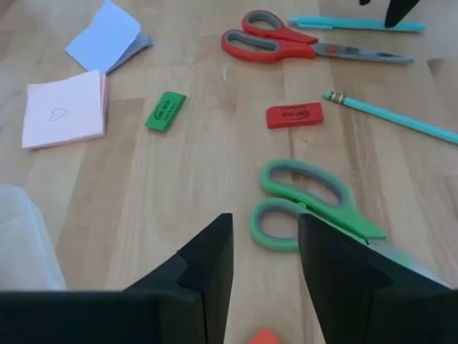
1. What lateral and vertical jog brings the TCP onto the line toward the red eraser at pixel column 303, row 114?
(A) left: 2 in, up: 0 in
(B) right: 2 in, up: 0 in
(B)
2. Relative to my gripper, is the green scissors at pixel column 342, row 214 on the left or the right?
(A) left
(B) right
(B)
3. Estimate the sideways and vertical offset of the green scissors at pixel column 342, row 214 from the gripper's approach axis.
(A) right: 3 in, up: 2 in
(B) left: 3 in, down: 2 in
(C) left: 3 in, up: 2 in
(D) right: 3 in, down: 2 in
(D)
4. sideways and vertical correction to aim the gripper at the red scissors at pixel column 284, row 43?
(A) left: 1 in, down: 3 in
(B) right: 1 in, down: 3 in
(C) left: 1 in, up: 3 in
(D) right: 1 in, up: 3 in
(D)
